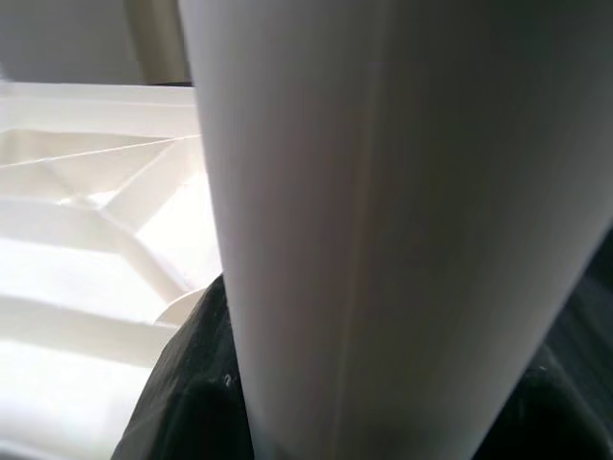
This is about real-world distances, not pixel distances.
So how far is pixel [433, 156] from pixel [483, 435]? 0.047 meters
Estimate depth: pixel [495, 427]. 0.060 meters
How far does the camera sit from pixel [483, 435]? 0.061 meters
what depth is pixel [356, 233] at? 0.047 meters
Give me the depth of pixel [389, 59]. 0.039 meters
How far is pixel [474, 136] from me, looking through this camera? 0.041 meters
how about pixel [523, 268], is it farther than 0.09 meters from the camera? No
